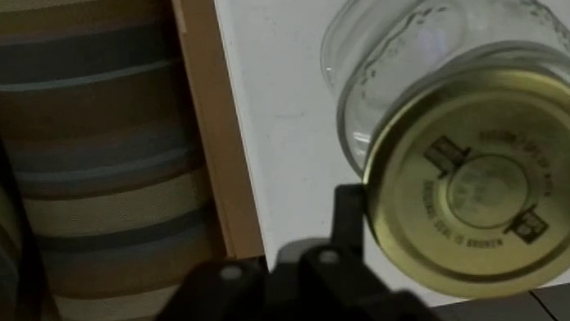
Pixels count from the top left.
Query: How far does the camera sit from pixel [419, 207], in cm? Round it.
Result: That's 16 centimetres.
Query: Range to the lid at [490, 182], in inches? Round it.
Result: Approximately 6 inches.
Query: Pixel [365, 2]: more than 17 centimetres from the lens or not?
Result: Yes.
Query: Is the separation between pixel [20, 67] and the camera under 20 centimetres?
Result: No.
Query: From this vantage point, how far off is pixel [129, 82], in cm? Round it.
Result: 37 centimetres.
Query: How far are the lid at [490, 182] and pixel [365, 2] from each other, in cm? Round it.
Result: The distance is about 16 centimetres.
